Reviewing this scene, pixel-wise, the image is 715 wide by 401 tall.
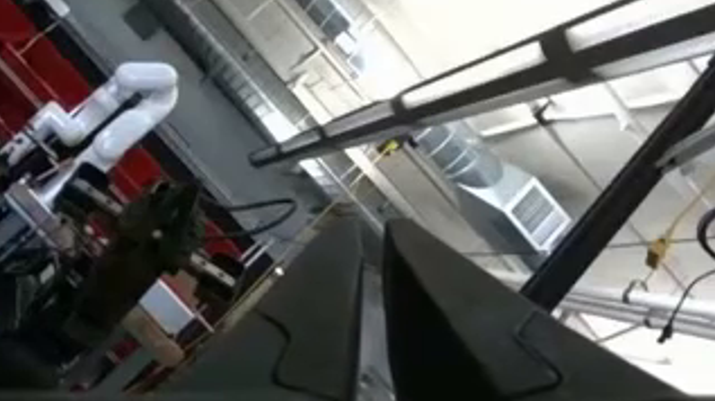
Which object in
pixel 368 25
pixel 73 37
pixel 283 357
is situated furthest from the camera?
pixel 73 37

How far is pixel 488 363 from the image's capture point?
67mm

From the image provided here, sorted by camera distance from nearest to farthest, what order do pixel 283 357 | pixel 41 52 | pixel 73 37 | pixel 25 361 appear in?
1. pixel 283 357
2. pixel 25 361
3. pixel 41 52
4. pixel 73 37

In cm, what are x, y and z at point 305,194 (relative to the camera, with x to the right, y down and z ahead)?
(-36.9, -4.7, 510.4)

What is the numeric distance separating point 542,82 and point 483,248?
8.886 ft

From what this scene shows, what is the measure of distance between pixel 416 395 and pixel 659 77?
3166 mm

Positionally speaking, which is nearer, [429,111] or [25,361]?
[25,361]

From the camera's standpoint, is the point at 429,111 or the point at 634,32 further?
the point at 429,111

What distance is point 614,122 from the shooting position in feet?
11.285

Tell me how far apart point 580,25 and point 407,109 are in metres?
1.200

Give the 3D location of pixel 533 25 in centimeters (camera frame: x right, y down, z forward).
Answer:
(78.0, -78.2, 325.1)

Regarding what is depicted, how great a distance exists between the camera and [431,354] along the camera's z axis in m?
0.083

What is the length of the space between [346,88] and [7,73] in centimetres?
214.7

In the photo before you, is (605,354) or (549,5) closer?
(605,354)

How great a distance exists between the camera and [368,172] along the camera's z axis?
492.0cm

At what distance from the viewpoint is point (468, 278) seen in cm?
8.5

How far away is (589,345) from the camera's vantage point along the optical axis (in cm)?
7.0

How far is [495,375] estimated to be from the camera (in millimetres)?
65

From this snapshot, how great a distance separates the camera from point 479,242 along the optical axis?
16.251 feet

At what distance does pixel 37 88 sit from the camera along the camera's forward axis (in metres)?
3.485

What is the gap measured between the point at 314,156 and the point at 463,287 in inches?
168.91

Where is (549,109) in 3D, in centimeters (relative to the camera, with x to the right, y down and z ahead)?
(94.9, -46.1, 368.4)

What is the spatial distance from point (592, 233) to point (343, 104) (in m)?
4.027
